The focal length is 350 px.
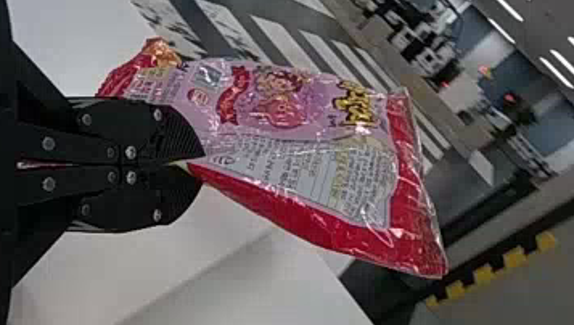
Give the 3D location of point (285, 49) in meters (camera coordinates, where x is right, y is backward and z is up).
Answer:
(-0.010, -3.408, 1.106)

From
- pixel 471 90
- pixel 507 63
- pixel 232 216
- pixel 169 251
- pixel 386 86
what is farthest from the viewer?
pixel 507 63

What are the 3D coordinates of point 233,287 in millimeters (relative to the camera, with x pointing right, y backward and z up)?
(-64, -431, -152)

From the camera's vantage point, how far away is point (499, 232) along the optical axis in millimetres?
1966

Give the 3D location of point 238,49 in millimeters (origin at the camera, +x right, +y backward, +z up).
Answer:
(-366, -2718, 875)

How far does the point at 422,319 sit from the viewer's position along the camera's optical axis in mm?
1920

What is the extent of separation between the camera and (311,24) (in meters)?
4.762

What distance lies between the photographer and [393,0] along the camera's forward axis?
833.3 centimetres

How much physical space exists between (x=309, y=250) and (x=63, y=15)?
0.486 m

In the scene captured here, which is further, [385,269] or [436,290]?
[385,269]

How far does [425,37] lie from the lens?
8.841 m

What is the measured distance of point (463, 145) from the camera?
584.6 centimetres

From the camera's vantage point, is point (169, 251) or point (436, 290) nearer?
point (169, 251)

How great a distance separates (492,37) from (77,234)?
1456.6 cm

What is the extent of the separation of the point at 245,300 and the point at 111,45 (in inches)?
15.66

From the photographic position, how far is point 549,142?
1164.7 cm

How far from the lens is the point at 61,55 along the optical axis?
0.441 meters

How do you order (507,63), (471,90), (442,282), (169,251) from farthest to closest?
(507,63), (471,90), (442,282), (169,251)

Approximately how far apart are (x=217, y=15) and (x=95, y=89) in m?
2.691

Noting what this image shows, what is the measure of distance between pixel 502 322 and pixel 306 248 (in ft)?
6.218

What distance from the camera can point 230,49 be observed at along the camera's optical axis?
2617mm

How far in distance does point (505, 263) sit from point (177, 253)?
194.4cm

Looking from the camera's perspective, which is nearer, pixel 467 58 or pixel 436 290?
pixel 436 290
